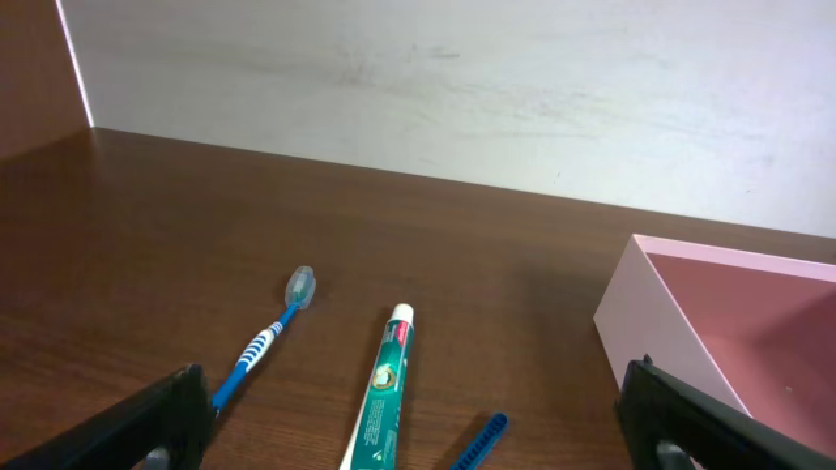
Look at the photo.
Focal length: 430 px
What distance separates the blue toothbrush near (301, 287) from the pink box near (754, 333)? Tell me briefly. I get 40.1 cm.
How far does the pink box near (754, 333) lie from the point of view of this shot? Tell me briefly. Around 37.6 cm.
